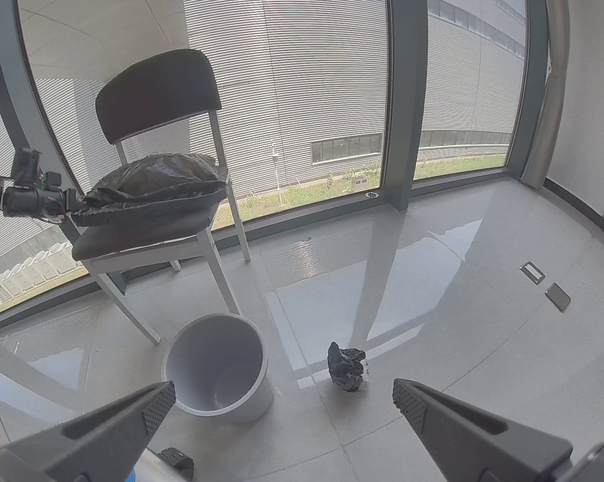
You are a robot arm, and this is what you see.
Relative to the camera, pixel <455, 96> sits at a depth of 111.5 cm.
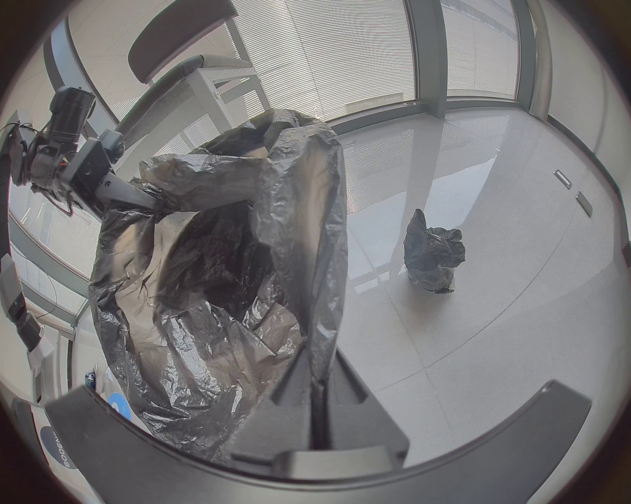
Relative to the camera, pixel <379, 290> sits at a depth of 34.1 cm.
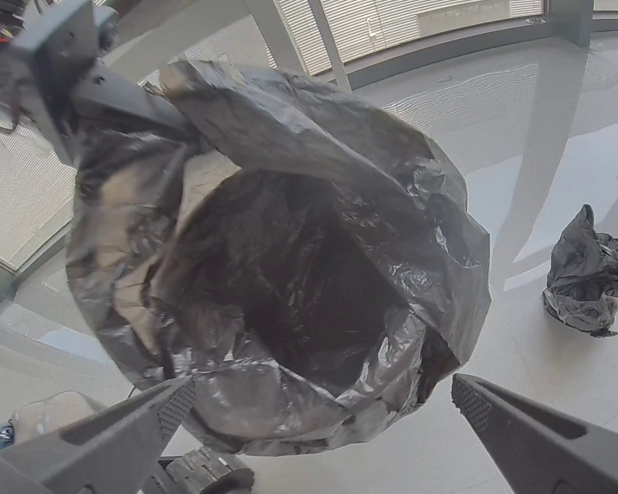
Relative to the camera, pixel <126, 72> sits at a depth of 25.2 cm.
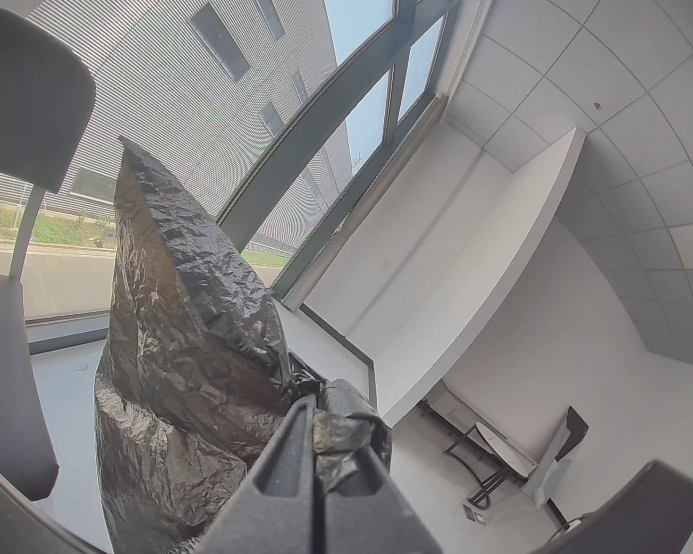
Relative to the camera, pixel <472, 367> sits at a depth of 233.4 cm.
